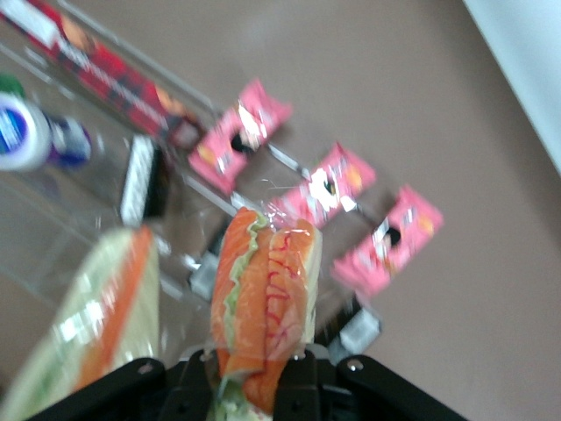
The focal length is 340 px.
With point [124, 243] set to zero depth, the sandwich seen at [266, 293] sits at -0.153 metres.
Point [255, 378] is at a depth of 0.103 metres.
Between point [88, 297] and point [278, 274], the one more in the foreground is point [278, 274].
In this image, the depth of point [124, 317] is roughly 0.234 metres.
